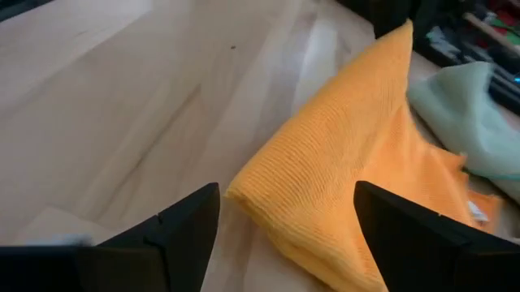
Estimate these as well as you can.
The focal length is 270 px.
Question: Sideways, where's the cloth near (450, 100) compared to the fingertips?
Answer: 199 mm to the right

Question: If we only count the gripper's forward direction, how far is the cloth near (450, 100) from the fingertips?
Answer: ~194 mm

